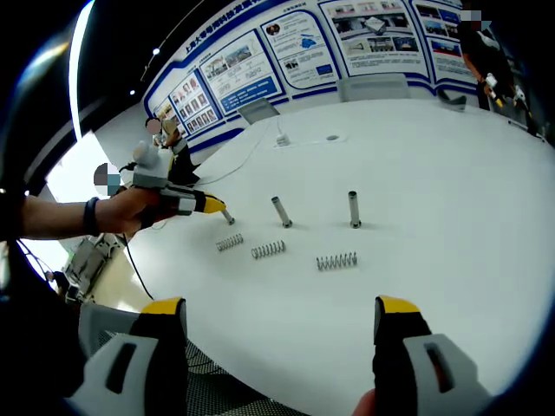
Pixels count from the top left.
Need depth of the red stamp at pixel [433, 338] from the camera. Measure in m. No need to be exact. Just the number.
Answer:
no red stamp in view
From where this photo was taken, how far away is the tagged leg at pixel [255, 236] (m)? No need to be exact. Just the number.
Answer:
not found
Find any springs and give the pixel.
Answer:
[269, 250]
